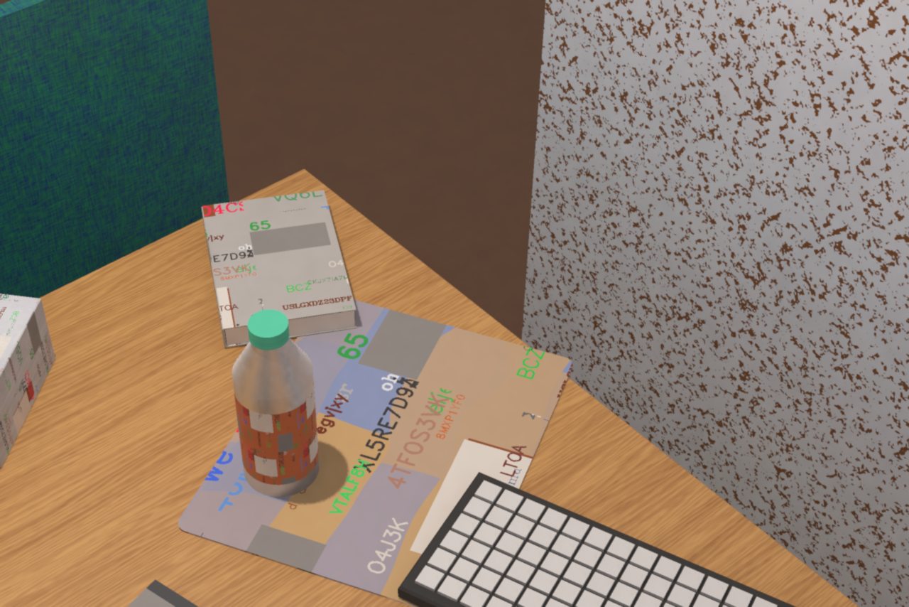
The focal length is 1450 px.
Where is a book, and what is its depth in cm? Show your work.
Pixel: (278, 265)
Opposite edges: (212, 276), (342, 257)
Apparent size = √((342 - 212)² + (276 - 257)²) = 131 px
Physical size ≈ 11.9 cm
Depth = focal length × physical size / apparent size = 1450 × 11.9 / 131 = 131.7 cm
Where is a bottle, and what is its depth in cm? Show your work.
Pixel: (275, 409)
Opposite edges: (235, 406), (315, 400)
Apparent size = √((315 - 235)² + (406 - 400)²) = 80 px
Physical size ≈ 6.0 cm
Depth = focal length × physical size / apparent size = 1450 × 6.0 / 80 = 108.8 cm
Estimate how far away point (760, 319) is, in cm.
156.7
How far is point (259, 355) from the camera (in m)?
1.07
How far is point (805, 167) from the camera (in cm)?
141.5
